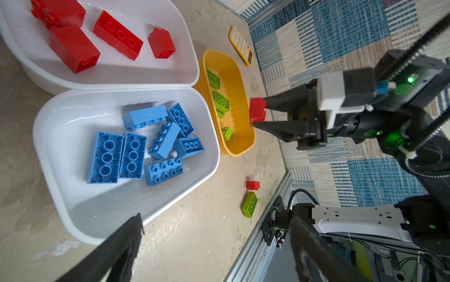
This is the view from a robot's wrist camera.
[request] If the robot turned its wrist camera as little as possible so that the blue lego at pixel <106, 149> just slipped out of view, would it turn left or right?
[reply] right
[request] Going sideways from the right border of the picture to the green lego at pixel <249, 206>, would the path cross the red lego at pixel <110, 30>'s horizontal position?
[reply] no
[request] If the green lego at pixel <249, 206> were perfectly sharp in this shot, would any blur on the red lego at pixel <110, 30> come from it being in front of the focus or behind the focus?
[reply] in front of the focus
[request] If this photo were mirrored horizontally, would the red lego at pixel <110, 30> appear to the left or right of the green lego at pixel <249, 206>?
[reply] right
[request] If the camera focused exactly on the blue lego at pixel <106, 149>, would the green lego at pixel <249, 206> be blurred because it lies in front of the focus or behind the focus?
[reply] behind the focus
